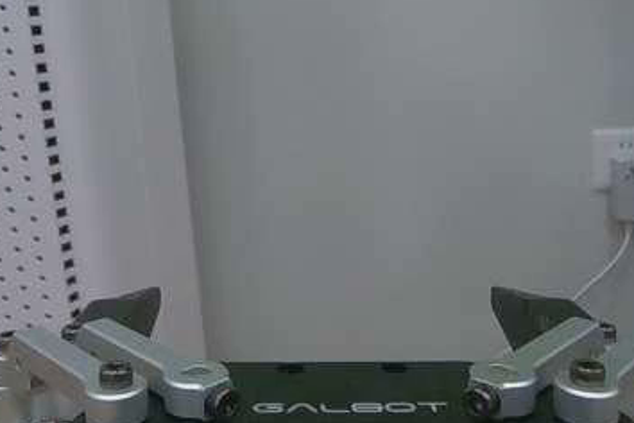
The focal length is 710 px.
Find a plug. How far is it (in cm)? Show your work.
Location: (633, 190)
Edges: (631, 158), (631, 221)
Size in the image = 221 - 158 = 63 px
Physical size ~ 8.5 cm
Depth = focal length * physical size / size in the image = 710 * 8.5 / 63 = 95.8 cm
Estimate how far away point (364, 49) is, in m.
0.974
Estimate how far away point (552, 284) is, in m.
1.011
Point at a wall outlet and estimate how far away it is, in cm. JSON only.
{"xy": [633, 142], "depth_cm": 94.9}
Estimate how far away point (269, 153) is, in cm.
101.8
